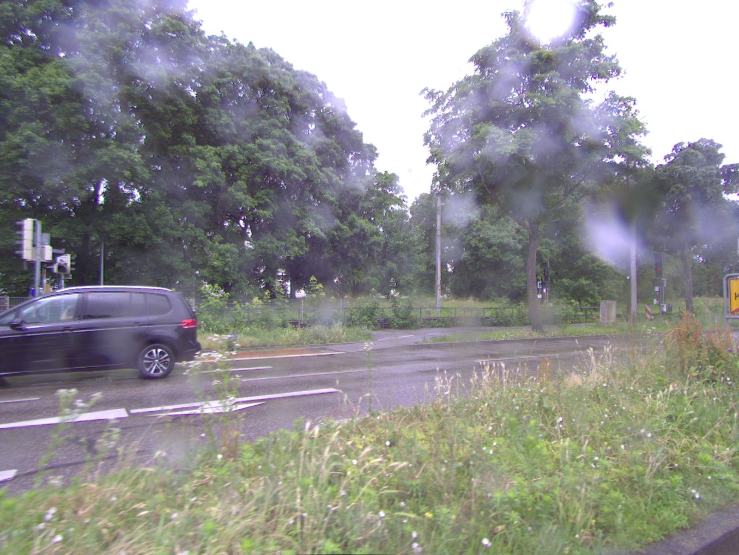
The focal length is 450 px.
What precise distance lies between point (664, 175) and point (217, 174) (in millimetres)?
23059

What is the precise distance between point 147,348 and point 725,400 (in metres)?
8.36

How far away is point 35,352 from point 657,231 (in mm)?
27486

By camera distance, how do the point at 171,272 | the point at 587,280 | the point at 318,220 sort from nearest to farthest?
the point at 171,272, the point at 318,220, the point at 587,280

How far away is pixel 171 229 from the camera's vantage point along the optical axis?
24.4m

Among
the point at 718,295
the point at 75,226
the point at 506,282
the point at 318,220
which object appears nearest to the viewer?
the point at 718,295

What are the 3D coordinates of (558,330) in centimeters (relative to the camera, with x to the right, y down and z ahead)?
(752, 203, 1856)

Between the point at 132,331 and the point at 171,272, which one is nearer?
the point at 132,331

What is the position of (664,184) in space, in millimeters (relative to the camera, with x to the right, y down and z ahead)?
(14456, -4402, 23162)

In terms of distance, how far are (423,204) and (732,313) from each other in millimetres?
38550

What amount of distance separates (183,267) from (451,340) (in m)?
16.5

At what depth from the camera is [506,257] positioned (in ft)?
127

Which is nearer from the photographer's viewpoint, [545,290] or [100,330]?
[100,330]

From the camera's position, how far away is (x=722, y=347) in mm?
6212

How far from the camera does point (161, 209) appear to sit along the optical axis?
22.7 metres

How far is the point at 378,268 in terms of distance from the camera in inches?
1521

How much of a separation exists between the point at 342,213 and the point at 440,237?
9.71 m

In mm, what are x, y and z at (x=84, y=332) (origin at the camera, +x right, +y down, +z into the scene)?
(-4902, 905, 7569)

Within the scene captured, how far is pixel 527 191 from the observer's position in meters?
16.9

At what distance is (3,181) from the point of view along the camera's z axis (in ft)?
66.5

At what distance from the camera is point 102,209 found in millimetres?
23281

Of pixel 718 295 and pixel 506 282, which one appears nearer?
pixel 718 295

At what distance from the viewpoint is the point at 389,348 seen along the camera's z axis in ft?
44.5
